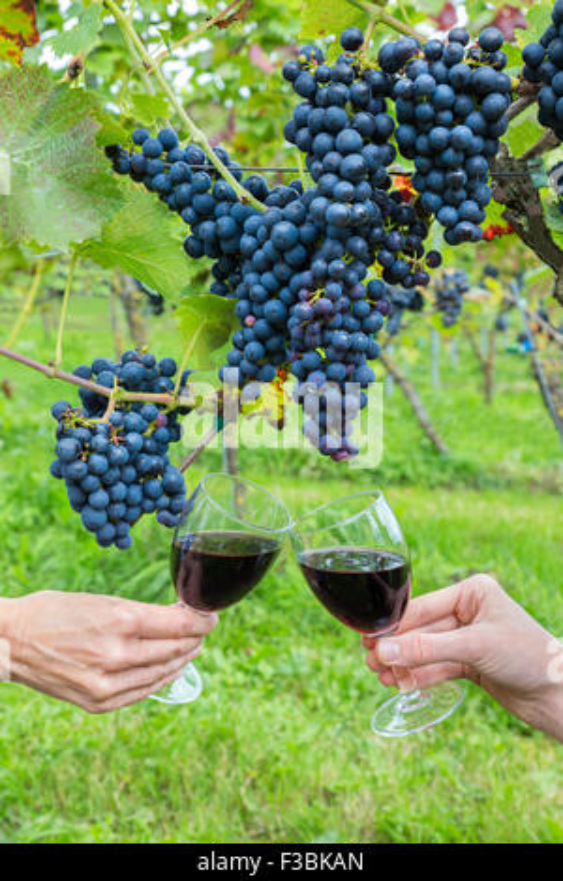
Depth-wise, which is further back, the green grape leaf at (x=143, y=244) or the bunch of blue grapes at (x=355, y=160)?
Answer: The green grape leaf
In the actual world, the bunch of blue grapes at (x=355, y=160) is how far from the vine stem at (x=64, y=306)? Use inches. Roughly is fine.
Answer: Roughly 11 inches
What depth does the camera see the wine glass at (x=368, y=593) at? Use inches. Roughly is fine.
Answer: Roughly 41 inches
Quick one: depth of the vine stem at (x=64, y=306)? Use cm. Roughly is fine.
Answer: Roughly 95 centimeters
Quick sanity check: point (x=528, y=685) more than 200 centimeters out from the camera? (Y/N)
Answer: N
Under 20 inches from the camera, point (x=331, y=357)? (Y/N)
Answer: N
